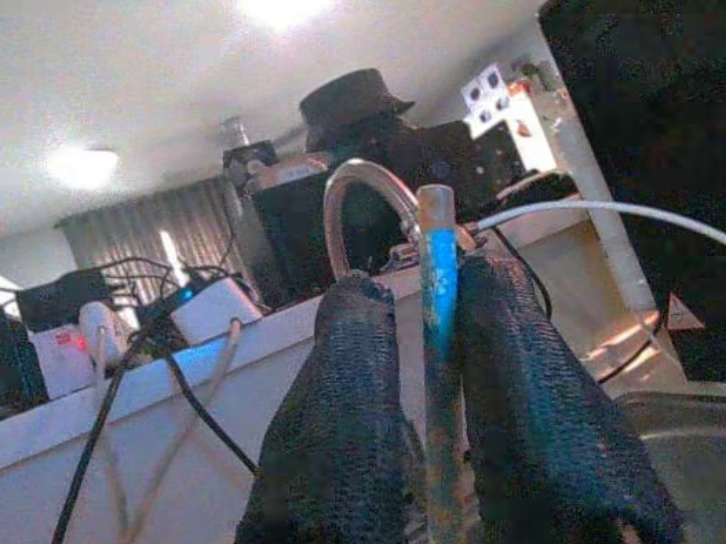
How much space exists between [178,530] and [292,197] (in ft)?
1.214

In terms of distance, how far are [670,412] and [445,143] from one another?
1.351ft

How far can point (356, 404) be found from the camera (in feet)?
0.222

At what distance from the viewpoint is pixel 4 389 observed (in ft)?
1.682

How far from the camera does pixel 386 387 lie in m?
0.071

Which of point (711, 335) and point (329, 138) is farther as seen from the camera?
point (329, 138)

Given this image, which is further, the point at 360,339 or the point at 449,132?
the point at 449,132

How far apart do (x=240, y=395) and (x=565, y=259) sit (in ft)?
1.451

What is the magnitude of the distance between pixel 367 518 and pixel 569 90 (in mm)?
601

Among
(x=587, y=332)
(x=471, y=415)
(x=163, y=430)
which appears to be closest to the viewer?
(x=471, y=415)

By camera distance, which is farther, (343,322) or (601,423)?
(343,322)

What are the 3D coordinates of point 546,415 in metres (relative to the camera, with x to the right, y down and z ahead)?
(0.021, 0.016, 0.064)

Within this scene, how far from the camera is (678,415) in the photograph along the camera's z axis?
1.746ft

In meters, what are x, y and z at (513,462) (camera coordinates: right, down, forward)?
(0.017, 0.022, 0.065)

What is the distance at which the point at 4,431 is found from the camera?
45.6cm

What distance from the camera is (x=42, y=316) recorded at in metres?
0.529

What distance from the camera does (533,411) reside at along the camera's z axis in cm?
6.5

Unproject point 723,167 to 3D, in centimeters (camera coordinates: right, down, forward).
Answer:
(31.2, -9.0, 46.9)

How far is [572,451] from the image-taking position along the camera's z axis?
6.0cm

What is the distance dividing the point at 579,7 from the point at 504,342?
559 mm

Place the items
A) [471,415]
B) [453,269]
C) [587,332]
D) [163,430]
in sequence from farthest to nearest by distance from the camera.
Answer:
[587,332], [163,430], [453,269], [471,415]

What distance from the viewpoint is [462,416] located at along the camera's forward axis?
0.342 ft

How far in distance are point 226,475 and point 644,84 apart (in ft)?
1.734
